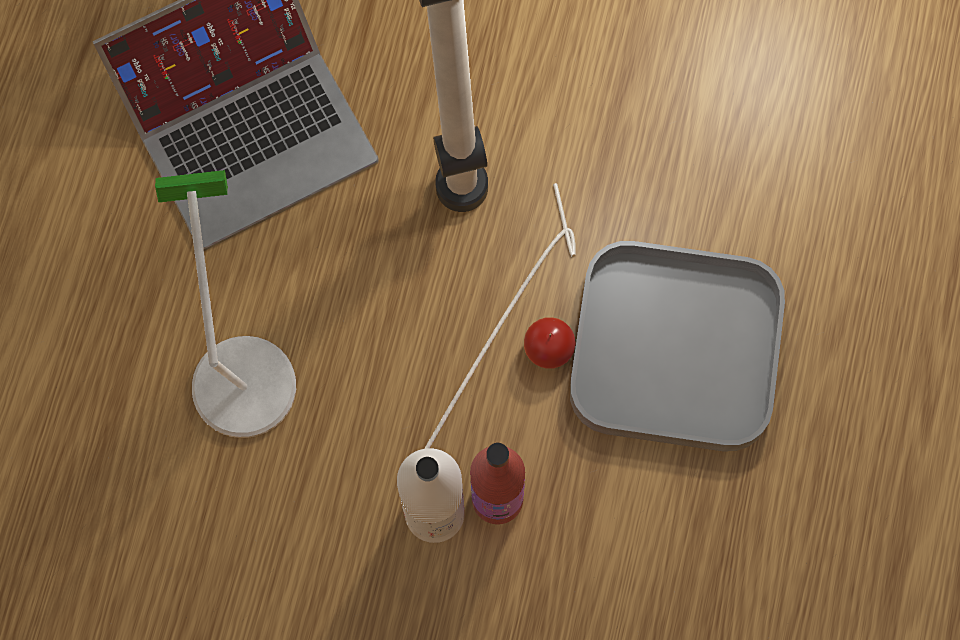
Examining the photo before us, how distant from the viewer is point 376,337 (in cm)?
283.5

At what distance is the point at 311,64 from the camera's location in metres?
2.953

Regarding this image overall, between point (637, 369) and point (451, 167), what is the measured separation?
1.357ft

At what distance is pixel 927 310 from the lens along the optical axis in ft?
9.317

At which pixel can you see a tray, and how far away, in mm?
(677,346), 2824 mm

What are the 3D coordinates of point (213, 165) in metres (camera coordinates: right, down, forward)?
(-0.412, -0.239, 2.905)

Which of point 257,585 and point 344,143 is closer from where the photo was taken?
point 257,585

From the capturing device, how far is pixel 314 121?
292.5 centimetres

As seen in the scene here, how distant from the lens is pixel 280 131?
9.579 feet

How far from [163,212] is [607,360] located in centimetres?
72.1

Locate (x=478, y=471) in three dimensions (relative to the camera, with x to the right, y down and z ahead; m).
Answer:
(-0.002, 0.206, 2.557)

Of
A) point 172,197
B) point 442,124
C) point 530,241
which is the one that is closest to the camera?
point 172,197

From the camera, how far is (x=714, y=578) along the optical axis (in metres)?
2.725

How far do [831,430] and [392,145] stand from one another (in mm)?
802

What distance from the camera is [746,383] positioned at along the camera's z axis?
110.48 inches

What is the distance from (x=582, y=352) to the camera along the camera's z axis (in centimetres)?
282.2

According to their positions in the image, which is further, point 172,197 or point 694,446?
point 694,446

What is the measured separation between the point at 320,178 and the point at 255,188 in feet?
0.332
